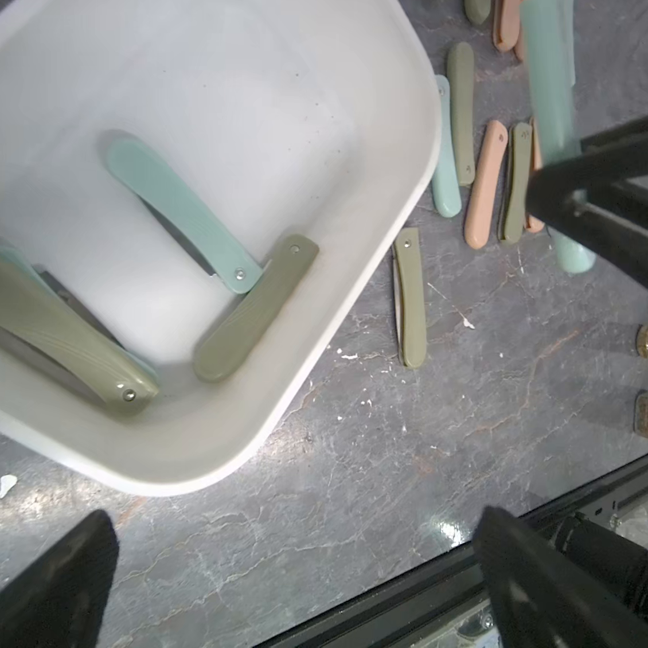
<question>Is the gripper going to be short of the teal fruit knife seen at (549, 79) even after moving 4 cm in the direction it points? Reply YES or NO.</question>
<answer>YES.</answer>
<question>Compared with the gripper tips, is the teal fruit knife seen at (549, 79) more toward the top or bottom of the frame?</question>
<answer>Top.</answer>
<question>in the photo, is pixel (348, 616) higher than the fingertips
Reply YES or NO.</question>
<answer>NO.</answer>
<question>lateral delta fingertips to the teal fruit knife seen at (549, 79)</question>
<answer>84 mm right.</answer>
